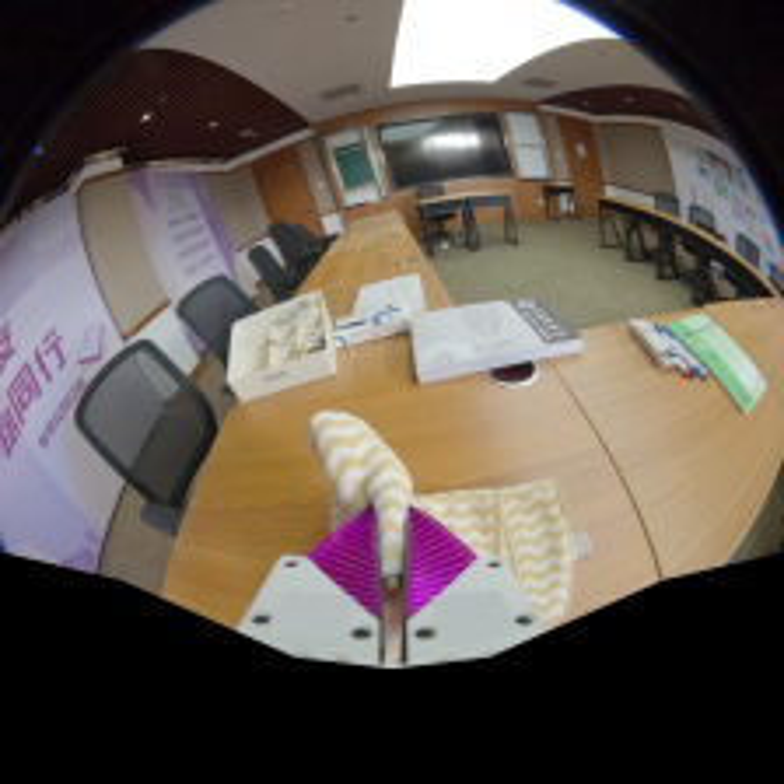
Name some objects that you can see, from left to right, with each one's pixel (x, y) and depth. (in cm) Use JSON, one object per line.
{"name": "purple banner", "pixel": [183, 232], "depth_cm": 269.4}
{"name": "black mesh chair", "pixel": [211, 306], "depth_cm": 122.4}
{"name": "white storage box", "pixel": [250, 376], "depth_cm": 53.7}
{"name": "black mesh chair", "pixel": [281, 285], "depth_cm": 183.0}
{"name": "black mesh chair", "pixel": [292, 253], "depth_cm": 229.9}
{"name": "black mesh chair", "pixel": [302, 232], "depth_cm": 272.8}
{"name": "green chalkboard", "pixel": [351, 162], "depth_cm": 421.0}
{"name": "white thick book", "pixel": [404, 292], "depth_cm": 77.4}
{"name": "black mesh chair", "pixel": [442, 218], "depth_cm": 387.0}
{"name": "large black screen", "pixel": [449, 145], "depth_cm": 397.7}
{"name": "white thick book", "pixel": [495, 334], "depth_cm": 49.1}

